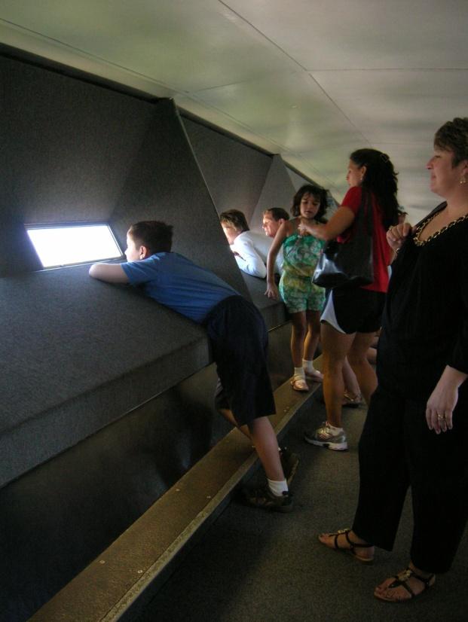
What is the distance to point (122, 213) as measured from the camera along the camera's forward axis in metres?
4.21

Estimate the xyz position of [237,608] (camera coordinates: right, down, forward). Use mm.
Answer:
(12, 1169, 2232)

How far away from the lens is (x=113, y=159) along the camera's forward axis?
384 centimetres

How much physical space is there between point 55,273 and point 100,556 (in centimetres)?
159

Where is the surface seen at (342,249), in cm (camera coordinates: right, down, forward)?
(61, -34, 317)

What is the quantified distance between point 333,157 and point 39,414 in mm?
5167

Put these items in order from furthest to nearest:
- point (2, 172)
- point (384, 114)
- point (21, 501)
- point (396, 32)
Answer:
point (384, 114) → point (2, 172) → point (396, 32) → point (21, 501)

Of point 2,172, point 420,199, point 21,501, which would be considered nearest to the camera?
point 21,501

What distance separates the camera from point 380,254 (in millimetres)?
3248

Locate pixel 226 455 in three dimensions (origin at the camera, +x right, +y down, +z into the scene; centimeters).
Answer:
(-4, 84, 329)

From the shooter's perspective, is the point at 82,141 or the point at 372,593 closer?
the point at 372,593

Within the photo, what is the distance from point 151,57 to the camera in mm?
2920

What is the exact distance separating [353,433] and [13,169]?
2796 millimetres

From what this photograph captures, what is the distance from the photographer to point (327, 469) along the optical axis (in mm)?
3449

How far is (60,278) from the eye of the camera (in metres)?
3.18

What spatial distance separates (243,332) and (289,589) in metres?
1.20

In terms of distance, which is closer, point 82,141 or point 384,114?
point 82,141

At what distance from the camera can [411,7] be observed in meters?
2.15

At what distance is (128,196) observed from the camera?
163 inches

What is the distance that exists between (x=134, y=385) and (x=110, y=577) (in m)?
0.78

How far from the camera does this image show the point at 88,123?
11.2ft

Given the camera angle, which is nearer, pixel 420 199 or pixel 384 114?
pixel 384 114

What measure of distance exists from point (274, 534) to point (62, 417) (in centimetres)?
127
